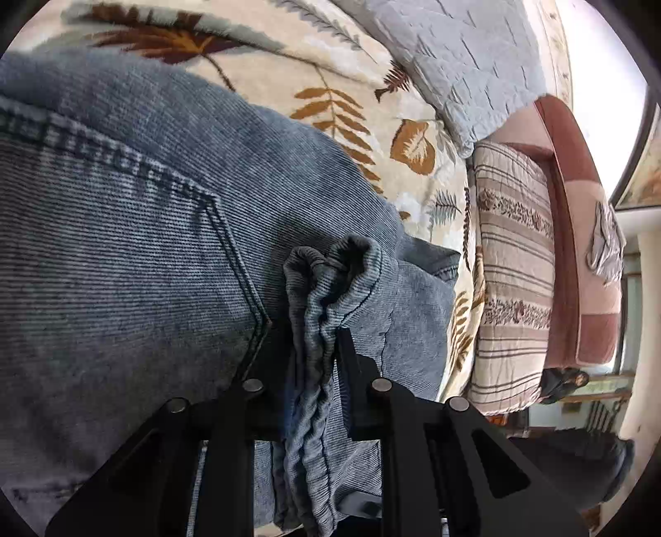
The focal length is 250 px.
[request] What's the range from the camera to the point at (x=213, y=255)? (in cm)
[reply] 8.6 cm
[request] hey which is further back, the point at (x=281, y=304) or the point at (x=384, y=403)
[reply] the point at (x=281, y=304)
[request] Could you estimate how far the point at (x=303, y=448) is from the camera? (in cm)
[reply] 10.2 cm
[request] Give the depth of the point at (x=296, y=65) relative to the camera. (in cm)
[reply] 15.3 cm
